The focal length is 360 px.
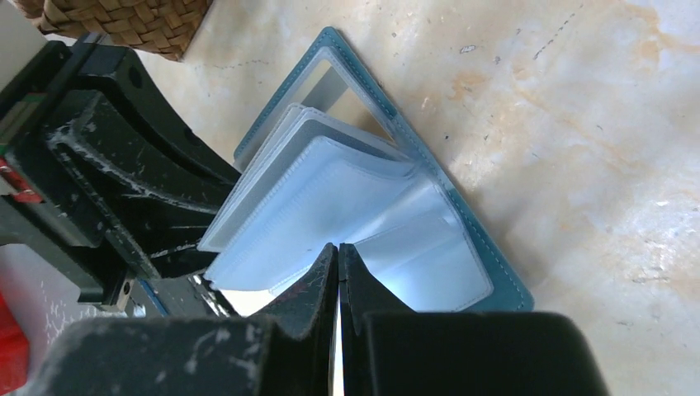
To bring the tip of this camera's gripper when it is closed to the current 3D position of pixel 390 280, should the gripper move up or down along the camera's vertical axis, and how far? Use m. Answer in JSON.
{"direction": "down", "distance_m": 0.019}

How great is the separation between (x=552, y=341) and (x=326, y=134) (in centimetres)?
11.1

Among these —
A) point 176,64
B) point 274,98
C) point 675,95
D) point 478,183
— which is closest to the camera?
point 675,95

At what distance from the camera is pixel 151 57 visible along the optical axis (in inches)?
10.39

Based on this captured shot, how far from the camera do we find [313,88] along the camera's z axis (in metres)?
0.188

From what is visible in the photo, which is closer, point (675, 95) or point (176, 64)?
point (675, 95)

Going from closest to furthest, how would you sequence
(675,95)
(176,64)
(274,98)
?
(675,95)
(274,98)
(176,64)

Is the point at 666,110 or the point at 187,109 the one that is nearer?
the point at 666,110

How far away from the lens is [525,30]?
134 mm

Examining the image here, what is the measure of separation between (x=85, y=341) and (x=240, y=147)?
203 millimetres

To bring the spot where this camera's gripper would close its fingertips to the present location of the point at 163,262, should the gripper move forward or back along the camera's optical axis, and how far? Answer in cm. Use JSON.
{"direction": "forward", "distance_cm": 2.2}

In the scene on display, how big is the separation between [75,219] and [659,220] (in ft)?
0.657

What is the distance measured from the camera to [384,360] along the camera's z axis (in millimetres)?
32

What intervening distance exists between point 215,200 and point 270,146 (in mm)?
38

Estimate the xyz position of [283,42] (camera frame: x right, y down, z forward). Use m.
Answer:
(-0.037, -0.087, 0.196)

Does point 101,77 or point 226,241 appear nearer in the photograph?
point 101,77

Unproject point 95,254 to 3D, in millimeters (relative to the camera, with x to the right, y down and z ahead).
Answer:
(-107, 23, 148)

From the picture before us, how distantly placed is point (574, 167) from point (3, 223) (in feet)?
0.655

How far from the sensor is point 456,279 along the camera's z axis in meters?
0.162

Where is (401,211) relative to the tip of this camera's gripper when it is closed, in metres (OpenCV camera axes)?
(0.028, -0.015, 0.017)

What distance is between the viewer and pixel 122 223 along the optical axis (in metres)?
0.139

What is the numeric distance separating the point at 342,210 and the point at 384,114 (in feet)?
0.169

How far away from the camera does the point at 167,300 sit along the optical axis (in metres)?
0.301

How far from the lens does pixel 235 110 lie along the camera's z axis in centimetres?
22.5

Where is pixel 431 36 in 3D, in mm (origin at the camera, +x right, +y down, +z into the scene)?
(35, -71, 153)

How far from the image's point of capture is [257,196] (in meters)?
0.149

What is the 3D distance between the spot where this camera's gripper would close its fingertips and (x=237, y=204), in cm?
4.8
